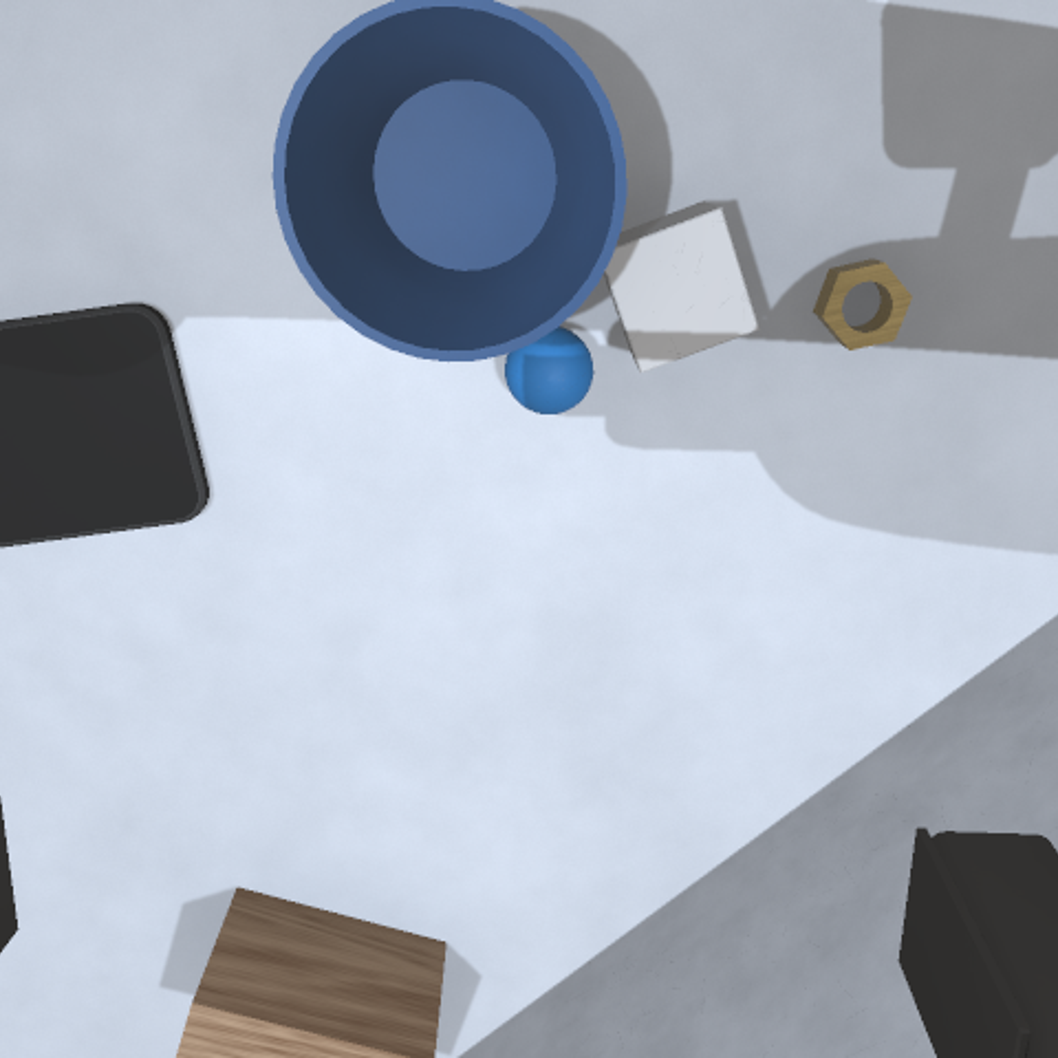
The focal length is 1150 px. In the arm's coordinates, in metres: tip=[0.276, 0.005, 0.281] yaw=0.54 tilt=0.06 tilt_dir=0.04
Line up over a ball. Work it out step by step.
Ball: at (549, 373)
Spot straight below the gripper: (508, 344)
Offset right in the image ≈ 0.014 m
Offset up in the image ≈ -0.004 m
Image right, in the arm's axes = (cos(yaw), sin(yaw)) = (cos(0.54), sin(0.54)) = (0.858, 0.514)
Image up, in the arm's axes = (-sin(yaw), cos(yaw)) = (-0.514, 0.858)
Move = offset right × image right + offset up × image up = 0.014 × (0.858, 0.514) + (-0.004) × (-0.514, 0.858) = (0.014, 0.004) m
Goal = tip + move = (0.276, 0.005) + (0.014, 0.004) = (0.290, 0.009) m
Length of the move = √(0.014² + 0.004²) = 0.015 m
Already lined up (within 0.02 m)? 0.015 < 0.02, so yes
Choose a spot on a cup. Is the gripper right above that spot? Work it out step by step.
Cup: at (450, 177)
Spot straight below the gripper: (508, 344)
Offset right in the image ≈ -0.019 m
Offset up in the image ≈ 0.053 m
Image right, in the arm's axes = (cos(yaw), sin(yaw)) = (cos(0.54), sin(0.54)) = (0.858, 0.514)
Image up, in the arm's axes = (-sin(yaw), cos(yaw)) = (-0.514, 0.858)
Move = offset right × image right + offset up × image up = -0.019 × (0.858, 0.514) + 0.053 × (-0.514, 0.858) = (-0.044, 0.036) m
Goal = tip + move = (0.276, 0.005) + (-0.044, 0.036) = (0.232, 0.041) m
Length of the move = √((-0.044)² + 0.036²) = 0.057 m
Lined up (within 0.02 m)? 0.057 ≥ 0.02, so no
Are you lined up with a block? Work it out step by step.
Block: at (679, 287)
Spot straight below the gripper: (508, 344)
Offset right in the image ≈ 0.051 m
Offset up in the image ≈ 0.025 m
Image right, in the arm's axes = (cos(yaw), sin(yaw)) = (cos(0.54), sin(0.54)) = (0.858, 0.514)
Image up, in the arm's axes = (-sin(yaw), cos(yaw)) = (-0.514, 0.858)
Move = offset right × image right + offset up × image up = 0.051 × (0.858, 0.514) + 0.025 × (-0.514, 0.858) = (0.031, 0.048) m
Goal = tip + move = (0.276, 0.005) + (0.031, 0.048) = (0.307, 0.053) m
Length of the move = √(0.031² + 0.048²) = 0.057 m
Lined up (within 0.02 m)? 0.057 ≥ 0.02, so no
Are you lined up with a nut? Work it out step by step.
Nut: at (884, 314)
Spot straight below the gripper: (508, 344)
Offset right in the image ≈ 0.124 m
Offset up in the image ≈ 0.014 m
Image right, in the arm's axes = (cos(yaw), sin(yaw)) = (cos(0.54), sin(0.54)) = (0.858, 0.514)
Image up, in the arm's axes = (-sin(yaw), cos(yaw)) = (-0.514, 0.858)
Move = offset right × image right + offset up × image up = 0.124 × (0.858, 0.514) + 0.014 × (-0.514, 0.858) = (0.099, 0.076) m
Goal = tip + move = (0.276, 0.005) + (0.099, 0.076) = (0.375, 0.081) m
Length of the move = √(0.099² + 0.076²) = 0.125 m
Lined up (within 0.02 m)? 0.125 ≥ 0.02, so no
